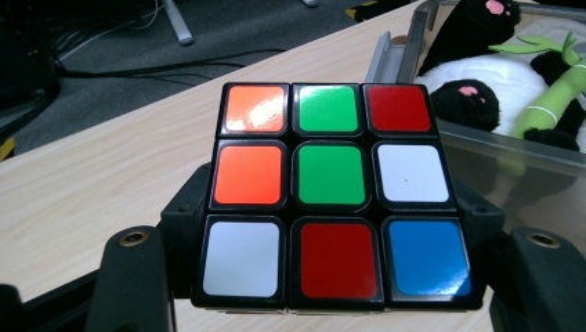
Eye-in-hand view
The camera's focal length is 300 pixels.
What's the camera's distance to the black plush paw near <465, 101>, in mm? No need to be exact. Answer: From the lens, the black plush paw near <465, 101> is about 175 millimetres away.
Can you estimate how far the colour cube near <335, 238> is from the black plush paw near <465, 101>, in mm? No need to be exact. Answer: A straight line from the black plush paw near <465, 101> to the colour cube near <335, 238> would be 149 millimetres long.
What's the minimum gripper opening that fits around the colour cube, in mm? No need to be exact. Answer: The real width of the colour cube is roughly 62 millimetres.
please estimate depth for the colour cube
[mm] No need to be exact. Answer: The depth at the colour cube is 70 millimetres.
